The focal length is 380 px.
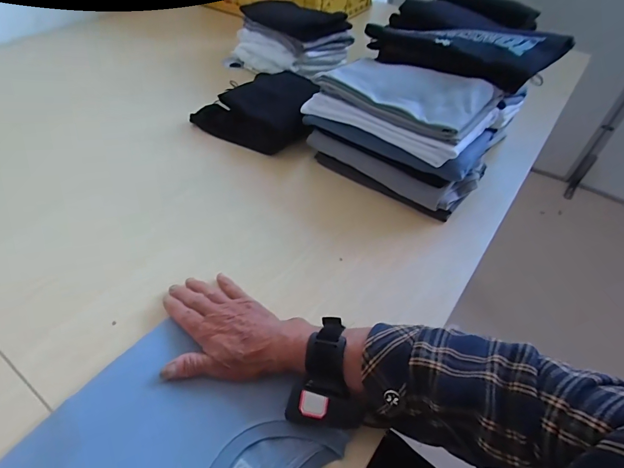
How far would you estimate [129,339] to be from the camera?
0.432 m

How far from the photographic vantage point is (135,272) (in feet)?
1.601

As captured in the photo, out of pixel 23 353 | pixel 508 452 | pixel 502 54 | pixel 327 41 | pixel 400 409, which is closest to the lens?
pixel 508 452

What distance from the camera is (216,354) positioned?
0.379 meters

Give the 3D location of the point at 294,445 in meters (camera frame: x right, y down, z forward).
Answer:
(-0.016, 0.194, 0.349)

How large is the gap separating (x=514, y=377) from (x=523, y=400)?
0.018 meters

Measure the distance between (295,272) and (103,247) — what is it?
0.255 meters

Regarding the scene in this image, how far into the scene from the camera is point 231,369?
378 mm

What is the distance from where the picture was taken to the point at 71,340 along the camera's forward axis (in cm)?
42.3

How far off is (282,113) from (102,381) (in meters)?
0.479

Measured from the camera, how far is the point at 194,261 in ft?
1.677

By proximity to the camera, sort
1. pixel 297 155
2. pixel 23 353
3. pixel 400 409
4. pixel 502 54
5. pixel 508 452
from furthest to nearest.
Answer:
1. pixel 297 155
2. pixel 502 54
3. pixel 23 353
4. pixel 400 409
5. pixel 508 452

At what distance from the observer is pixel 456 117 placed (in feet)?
1.737

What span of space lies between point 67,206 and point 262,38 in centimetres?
59.6

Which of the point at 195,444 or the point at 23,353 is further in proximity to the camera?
the point at 23,353

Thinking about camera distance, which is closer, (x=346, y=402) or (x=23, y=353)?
(x=346, y=402)

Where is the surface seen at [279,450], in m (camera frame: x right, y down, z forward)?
(-0.029, 0.196, 0.345)

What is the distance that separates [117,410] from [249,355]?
0.131m

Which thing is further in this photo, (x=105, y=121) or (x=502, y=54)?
(x=105, y=121)

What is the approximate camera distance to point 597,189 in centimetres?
213.9

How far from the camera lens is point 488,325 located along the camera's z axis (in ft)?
4.645

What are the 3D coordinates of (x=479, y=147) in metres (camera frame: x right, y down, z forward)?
(0.265, -0.137, 0.601)

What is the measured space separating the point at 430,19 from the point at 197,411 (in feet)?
2.841
